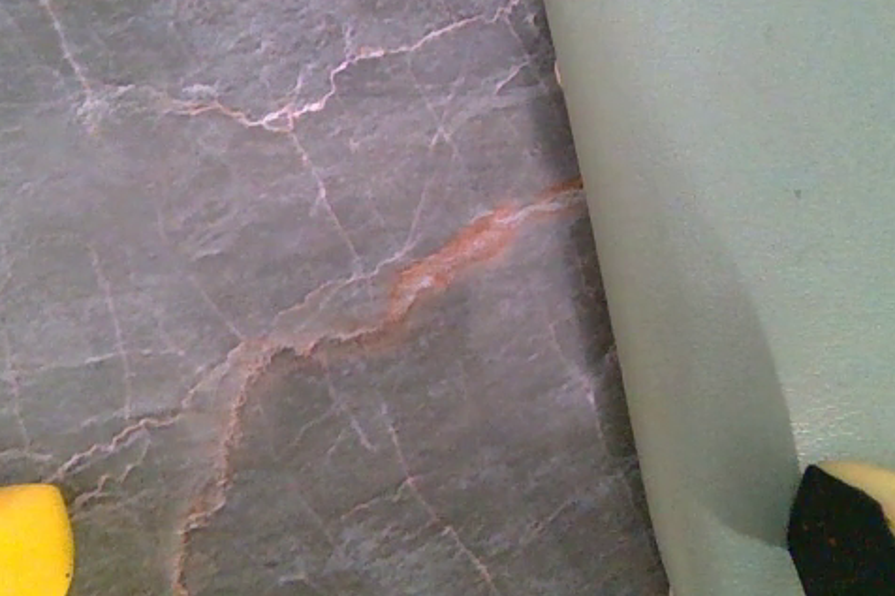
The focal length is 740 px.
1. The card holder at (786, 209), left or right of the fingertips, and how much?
right: 1.7 in
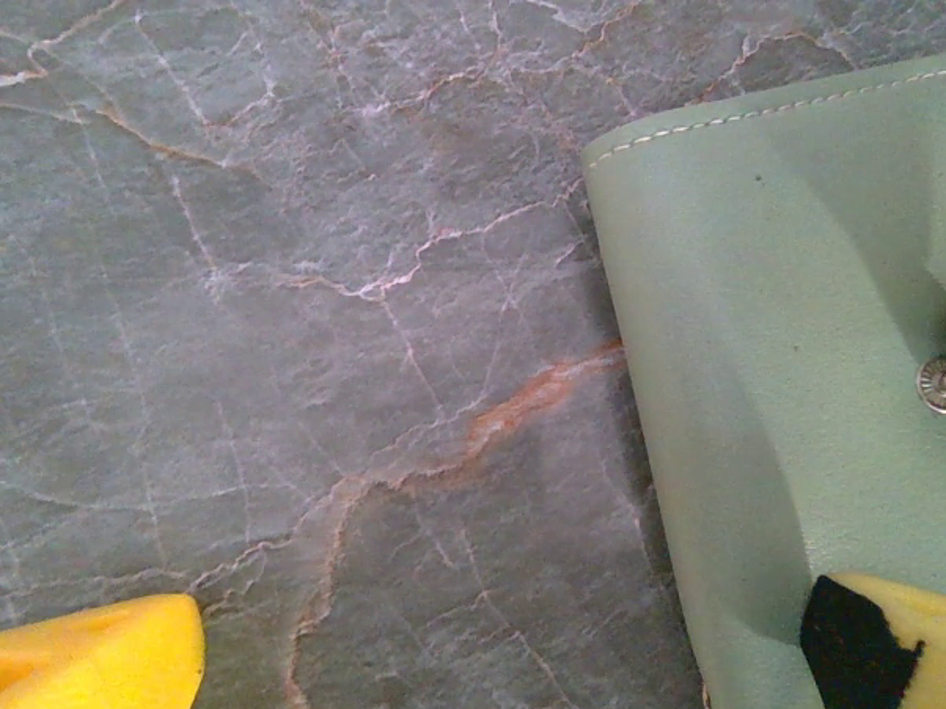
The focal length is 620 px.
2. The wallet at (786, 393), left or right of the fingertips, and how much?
right: 1.6 in
